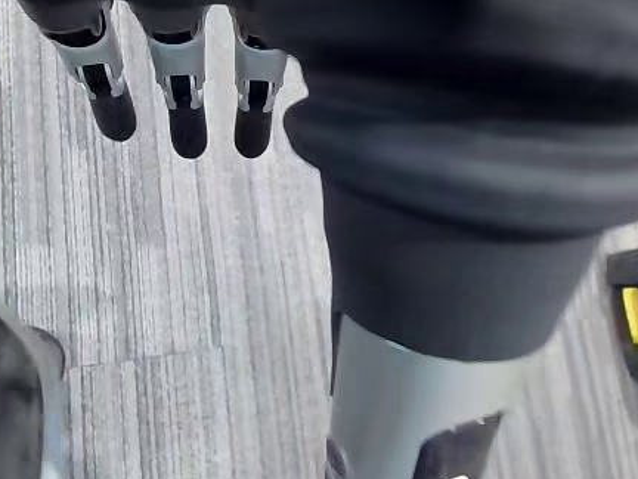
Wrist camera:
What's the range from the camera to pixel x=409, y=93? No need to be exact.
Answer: ~2 inches
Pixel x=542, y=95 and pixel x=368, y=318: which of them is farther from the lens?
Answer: pixel x=368, y=318
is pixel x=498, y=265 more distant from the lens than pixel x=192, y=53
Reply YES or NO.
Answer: NO
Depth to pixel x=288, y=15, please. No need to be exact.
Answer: ~2 inches
